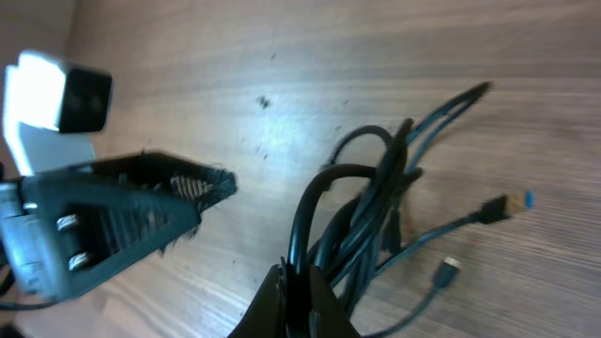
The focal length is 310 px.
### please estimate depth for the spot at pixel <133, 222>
about 163 millimetres

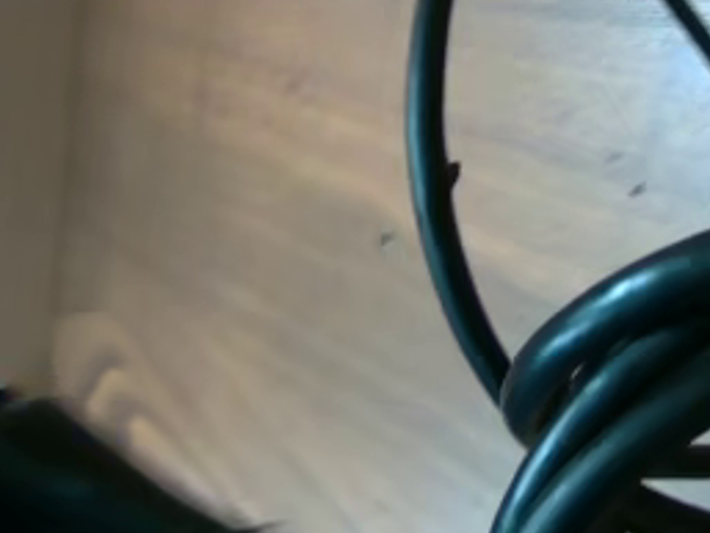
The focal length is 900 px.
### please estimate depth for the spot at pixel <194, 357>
about 599 millimetres

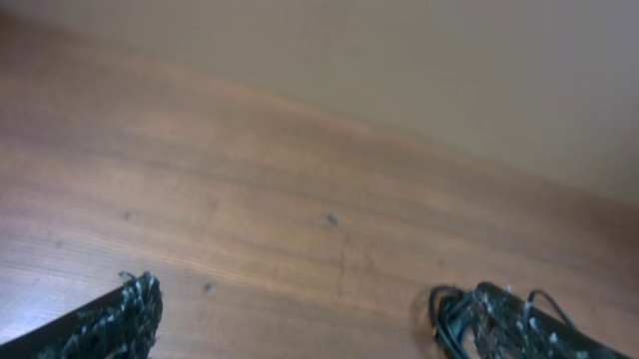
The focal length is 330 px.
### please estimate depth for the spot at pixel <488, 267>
about 451 millimetres

